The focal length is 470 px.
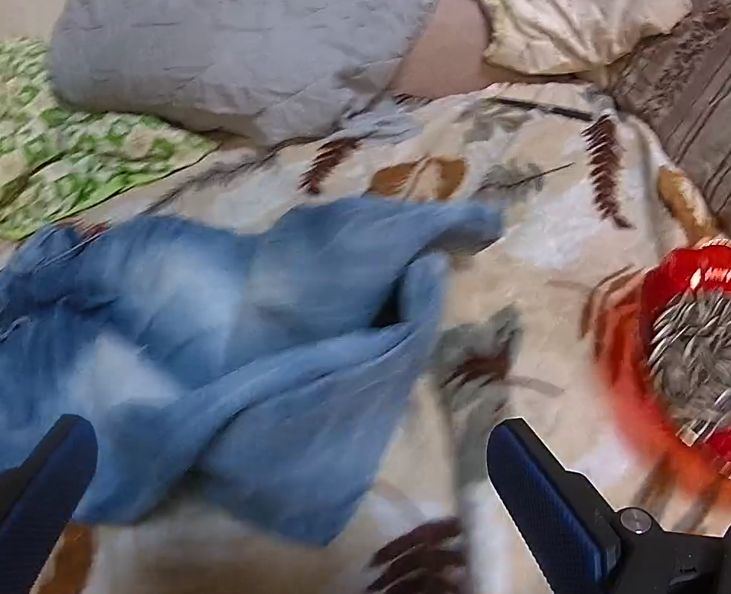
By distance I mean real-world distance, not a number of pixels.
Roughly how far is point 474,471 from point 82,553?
0.24 metres

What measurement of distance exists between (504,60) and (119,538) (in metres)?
0.75

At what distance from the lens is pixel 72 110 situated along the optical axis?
1.935ft

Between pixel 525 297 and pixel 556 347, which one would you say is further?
pixel 525 297

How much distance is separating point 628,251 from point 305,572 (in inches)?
14.03

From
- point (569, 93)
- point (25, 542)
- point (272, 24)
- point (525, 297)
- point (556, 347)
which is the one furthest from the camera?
point (569, 93)

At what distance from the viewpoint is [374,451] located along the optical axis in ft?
0.77

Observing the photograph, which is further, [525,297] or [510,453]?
[525,297]

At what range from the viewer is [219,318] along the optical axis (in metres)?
0.32

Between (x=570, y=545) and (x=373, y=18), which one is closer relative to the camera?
(x=570, y=545)

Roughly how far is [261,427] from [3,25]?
46.22 inches

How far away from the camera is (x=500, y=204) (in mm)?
446

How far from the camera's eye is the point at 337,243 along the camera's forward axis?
24.8cm

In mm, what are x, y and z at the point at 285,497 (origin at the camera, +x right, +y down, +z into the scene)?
(-34, 94, 204)

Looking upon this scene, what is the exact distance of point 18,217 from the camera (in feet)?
1.72

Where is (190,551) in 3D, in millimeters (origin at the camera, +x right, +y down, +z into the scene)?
(-96, 150, 232)

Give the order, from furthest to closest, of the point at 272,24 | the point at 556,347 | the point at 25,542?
the point at 272,24 → the point at 556,347 → the point at 25,542

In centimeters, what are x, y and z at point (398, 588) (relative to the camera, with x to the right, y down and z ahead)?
(2.3, 15.2, 21.4)

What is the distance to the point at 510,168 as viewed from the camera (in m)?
0.49

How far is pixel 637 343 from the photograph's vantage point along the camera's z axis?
30.2 cm

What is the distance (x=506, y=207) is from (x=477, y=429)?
25.9cm

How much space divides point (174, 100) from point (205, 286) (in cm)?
35.8

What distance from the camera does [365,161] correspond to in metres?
0.53
